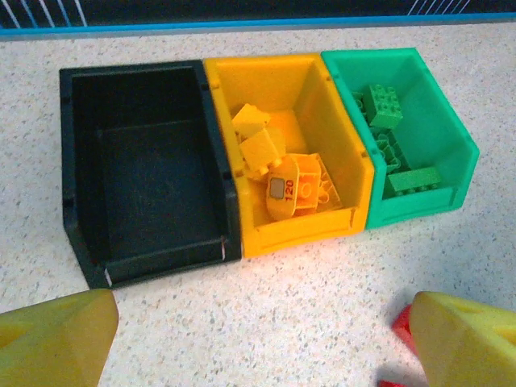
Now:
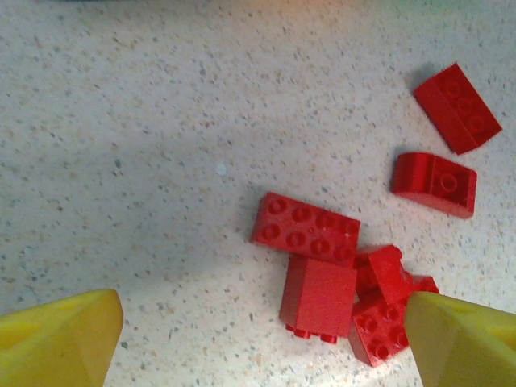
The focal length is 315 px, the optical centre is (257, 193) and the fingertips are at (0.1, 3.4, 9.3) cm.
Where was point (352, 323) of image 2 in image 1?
out of view
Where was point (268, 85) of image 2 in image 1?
[266, 325]
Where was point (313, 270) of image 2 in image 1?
out of view
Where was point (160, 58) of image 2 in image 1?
[179, 313]
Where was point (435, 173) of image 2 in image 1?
out of view
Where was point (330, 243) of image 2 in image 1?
out of view
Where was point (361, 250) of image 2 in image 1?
out of view
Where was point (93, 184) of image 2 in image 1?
out of view
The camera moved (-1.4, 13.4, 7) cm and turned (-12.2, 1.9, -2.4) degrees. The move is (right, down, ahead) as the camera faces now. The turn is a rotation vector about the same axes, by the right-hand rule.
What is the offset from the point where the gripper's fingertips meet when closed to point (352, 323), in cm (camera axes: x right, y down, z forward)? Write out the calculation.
Match in image 1: out of view, so can't triangulate
Estimated depth ~ 19.1 cm
Right of the camera = (x - centre x) * depth / focal length = (352 - 257) * 19.1 / 315 = 5.8 cm
Down from the camera = (y - centre y) * depth / focal length = (323 - 193) * 19.1 / 315 = 7.9 cm
Offset = (right, down, depth) - fingertips = (5.8, 7.9, 19.1) - (0.1, 3.4, 9.3) = (5.7, 4.5, 9.8) cm
Is that point where the fingertips would close? no
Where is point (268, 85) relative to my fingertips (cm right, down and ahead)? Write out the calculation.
Match in image 1: (266, 325)
Lens distortion: small
With the camera's turn undone = (266, 325) rotated by (12.2, -1.9, 2.4) degrees = (251, 252)
Parallax in y = 252 - 85 = 167 px
Pixels from centre = 252 - 193 = 59 px
Depth = (focal length * move down - pixels from centre * move ahead) / parallax = (315 * 13.4 - 59 * 7) / 167 = (4221 - 413) / 167 = 3808 / 167 = 22.8 cm
Right of the camera = (x - centre x) * depth / focal length = (268 - 257) * 22.8 / 315 = 0.8 cm
Down from the camera = (y - centre y) * depth / focal length = (85 - 193) * 22.8 / 315 = -7.8 cm
Offset = (right, down, depth) - fingertips = (0.8, -7.8, 22.8) - (0.1, 3.4, 9.3) = (0.7, -11.2, 13.5) cm
Is that point where the fingertips would close? no
